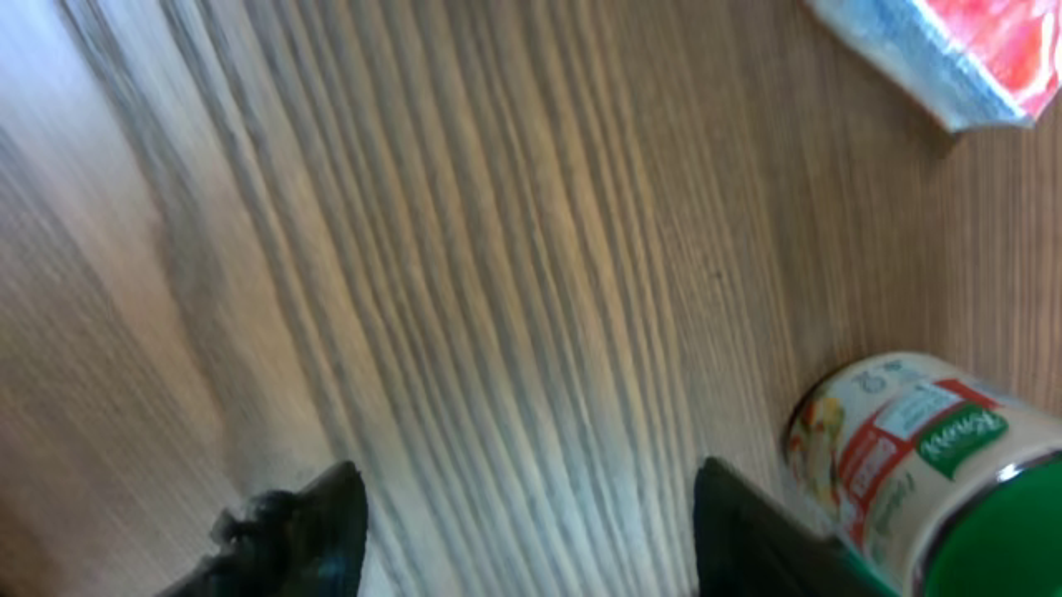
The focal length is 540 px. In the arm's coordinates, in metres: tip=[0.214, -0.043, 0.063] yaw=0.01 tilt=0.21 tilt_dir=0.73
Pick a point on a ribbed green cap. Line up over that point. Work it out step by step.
Ribbed green cap: pixel (998, 561)
Where the gripper would land: (491, 337)
Error right in the picture ≈ 0.107 m
Error up in the picture ≈ -0.029 m
Picture right, in the arm's axes = (cos(yaw), sin(yaw)) = (cos(0.01), sin(0.01)) = (1.000, 0.010)
Picture up, in the arm's axes = (-sin(yaw), cos(yaw)) = (-0.010, 1.000)
Move = error right * picture right + error up * picture up = 0.107 * (1.000, 0.010) + (-0.029) * (-0.010, 1.000) = (0.107, -0.028) m
New position = tip + move = (0.214, -0.043) + (0.107, -0.028) = (0.321, -0.071) m
Length of the move = sqrt(0.107^2 + (-0.028)^2) = 0.111 m
Lined up before the move (within 0.02 m)? 0.111 >= 0.02, so no
